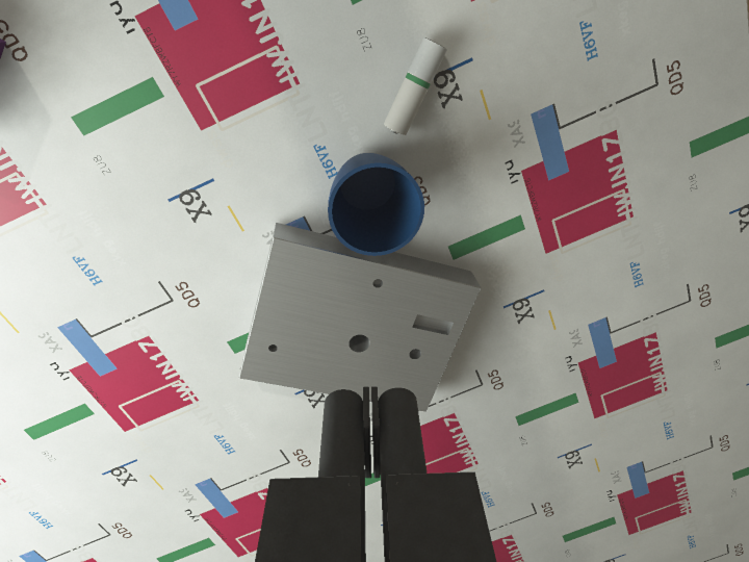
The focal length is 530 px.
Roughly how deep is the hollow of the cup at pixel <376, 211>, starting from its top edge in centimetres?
~4.9cm
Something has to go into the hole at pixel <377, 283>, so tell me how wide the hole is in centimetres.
~0.6cm
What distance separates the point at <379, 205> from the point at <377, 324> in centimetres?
~7.6cm
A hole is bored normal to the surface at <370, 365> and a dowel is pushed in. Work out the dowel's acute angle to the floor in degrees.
~90°
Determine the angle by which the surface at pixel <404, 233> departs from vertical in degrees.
~4°
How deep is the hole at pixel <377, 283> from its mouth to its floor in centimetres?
~0.4cm
